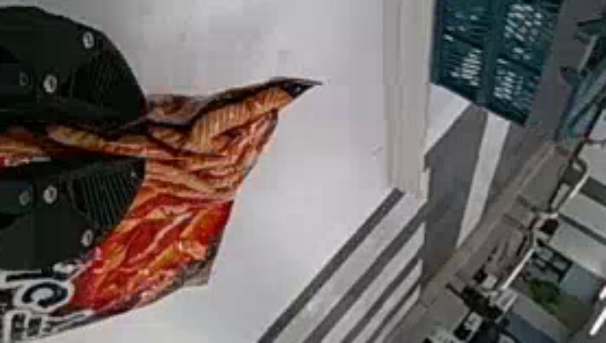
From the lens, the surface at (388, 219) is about 135.4 inches away.
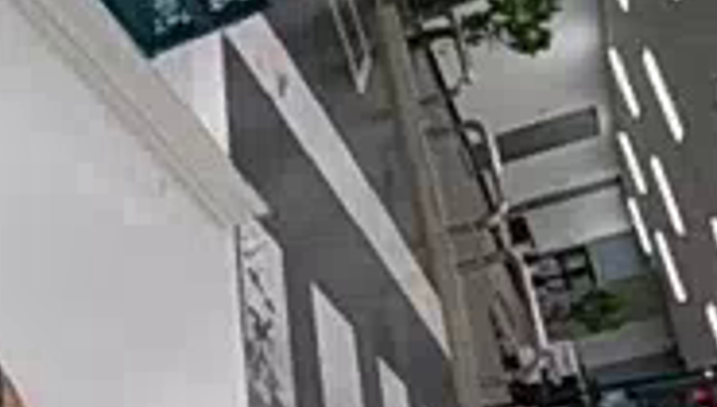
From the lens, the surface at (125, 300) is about 22.1 inches away.
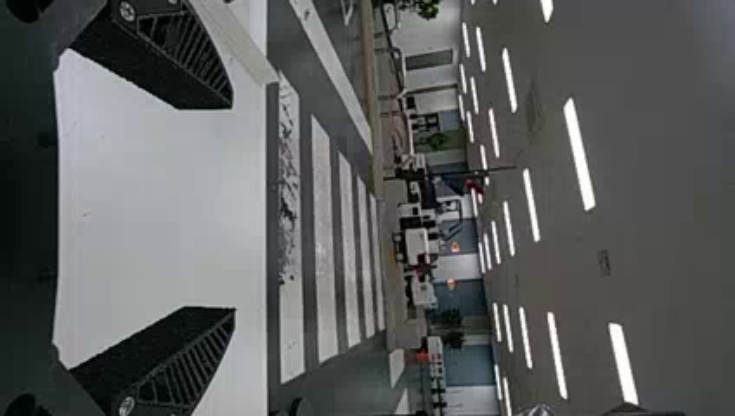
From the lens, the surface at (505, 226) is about 354.9 inches away.
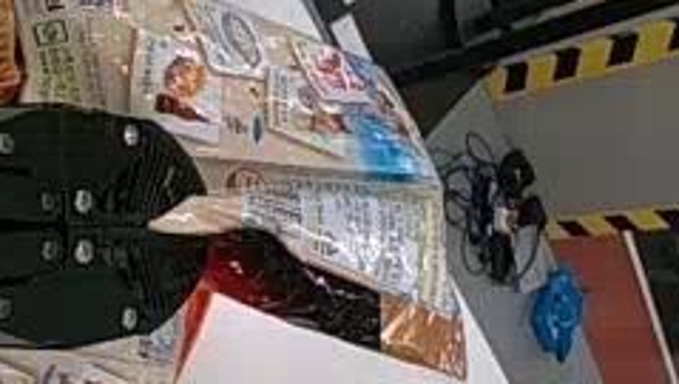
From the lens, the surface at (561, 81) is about 81.4 inches away.
